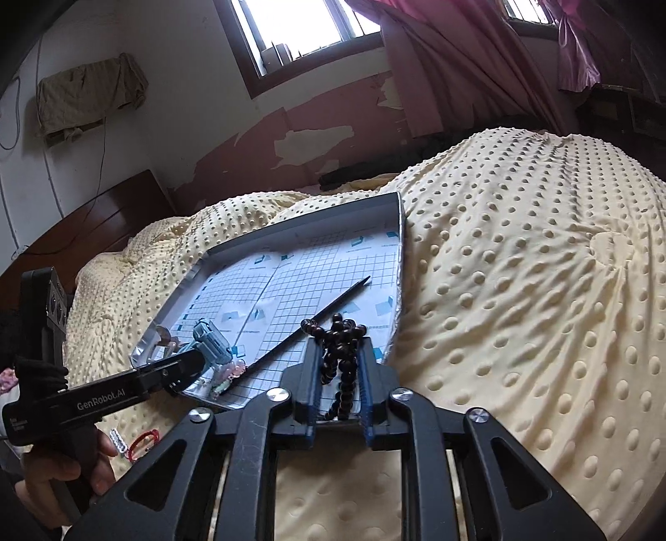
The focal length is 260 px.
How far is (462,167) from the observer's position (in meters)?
0.29

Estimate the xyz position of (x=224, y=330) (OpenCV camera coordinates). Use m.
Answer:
(-0.125, 0.057, 0.270)

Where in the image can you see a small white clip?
(118, 440)

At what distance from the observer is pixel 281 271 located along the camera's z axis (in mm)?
313

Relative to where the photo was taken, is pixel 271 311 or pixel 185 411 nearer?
pixel 185 411

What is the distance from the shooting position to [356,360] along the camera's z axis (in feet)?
0.36

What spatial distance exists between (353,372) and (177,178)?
65.38 inches

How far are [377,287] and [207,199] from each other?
143.6 centimetres

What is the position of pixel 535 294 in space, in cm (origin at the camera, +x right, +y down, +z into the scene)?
(13.7, 1.0, 13.5)

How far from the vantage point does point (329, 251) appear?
0.30m

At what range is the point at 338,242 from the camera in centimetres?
30.9

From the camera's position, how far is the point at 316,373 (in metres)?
0.09

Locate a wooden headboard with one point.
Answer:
[104, 217]

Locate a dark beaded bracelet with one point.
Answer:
[344, 358]

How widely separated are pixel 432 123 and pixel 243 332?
0.92 m

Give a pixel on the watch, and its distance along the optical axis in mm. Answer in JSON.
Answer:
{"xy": [210, 339], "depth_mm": 196}

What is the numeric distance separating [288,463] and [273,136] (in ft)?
3.98

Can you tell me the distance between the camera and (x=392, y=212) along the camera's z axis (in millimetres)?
281

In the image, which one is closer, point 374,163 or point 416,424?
point 416,424

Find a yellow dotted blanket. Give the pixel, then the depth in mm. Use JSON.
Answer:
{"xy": [520, 291], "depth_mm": 143}

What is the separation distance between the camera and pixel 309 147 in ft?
3.36

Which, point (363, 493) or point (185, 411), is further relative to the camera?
point (185, 411)
